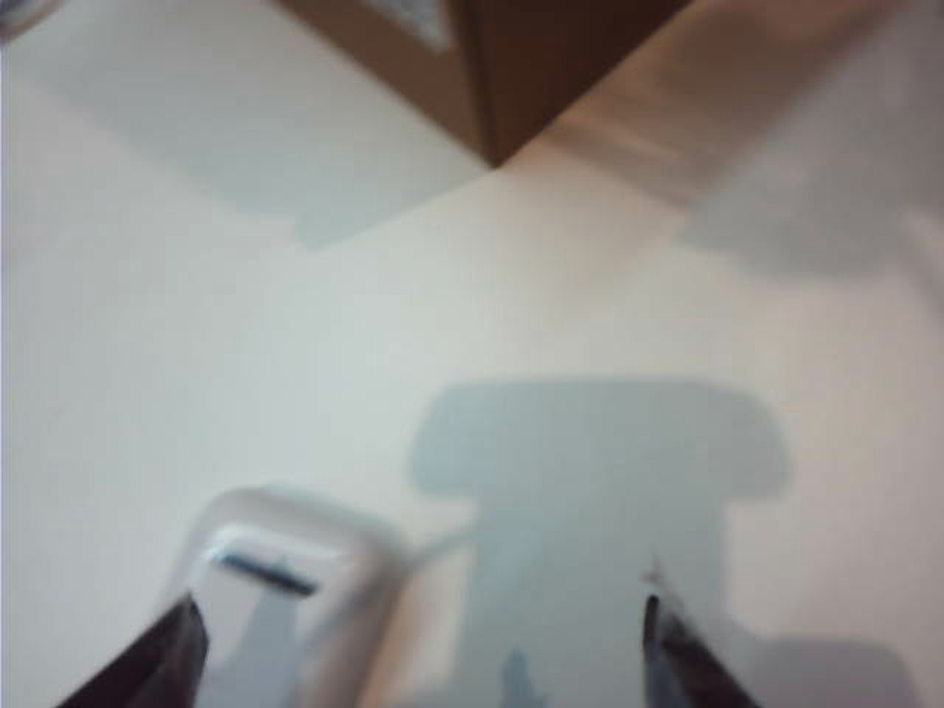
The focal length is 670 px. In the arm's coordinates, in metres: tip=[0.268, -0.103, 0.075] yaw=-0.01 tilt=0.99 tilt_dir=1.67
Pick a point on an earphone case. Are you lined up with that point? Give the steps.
Earphone case: pixel (280, 590)
Spot straight below the gripper: (479, 651)
Gap right in the picture ≈ -0.037 m
Gap up in the picture ≈ 0.010 m
Picture right, in the arm's axes = (cos(yaw), sin(yaw)) = (cos(-0.01), sin(-0.01)) = (1.000, -0.010)
Picture up, in the arm's axes = (-sin(yaw), cos(yaw)) = (0.010, 1.000)
Move = gap right · picture right + gap up · picture up = -0.037 · (1.000, -0.010) + 0.010 · (0.010, 1.000) = (-0.037, 0.010) m
New position = tip + move = (0.268, -0.103) + (-0.037, 0.010) = (0.231, -0.093) m
Length of the move = √((-0.037)² + 0.010²) = 0.038 m
Lined up (within 0.02 m)? 0.038 ≥ 0.02, so no
